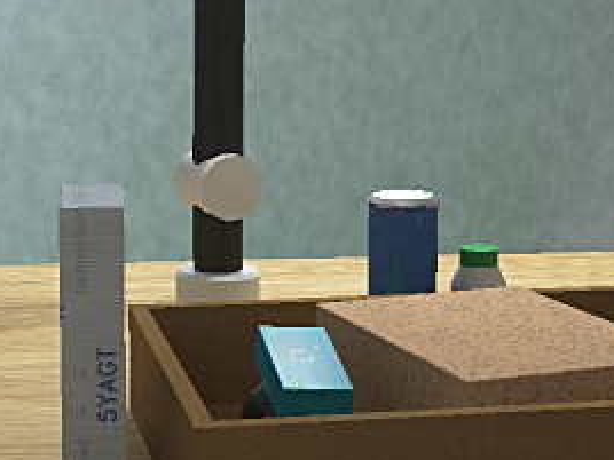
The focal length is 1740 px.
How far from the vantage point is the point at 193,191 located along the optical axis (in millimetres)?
1508

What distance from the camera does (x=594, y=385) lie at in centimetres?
103.1

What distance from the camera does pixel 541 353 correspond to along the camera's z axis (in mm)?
1061

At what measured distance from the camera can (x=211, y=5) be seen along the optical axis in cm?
148.0

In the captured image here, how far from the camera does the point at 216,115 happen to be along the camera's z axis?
1.497 meters

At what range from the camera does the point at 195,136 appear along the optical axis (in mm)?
1511

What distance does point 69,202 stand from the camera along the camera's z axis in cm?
100.9

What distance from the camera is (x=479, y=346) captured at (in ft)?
3.531
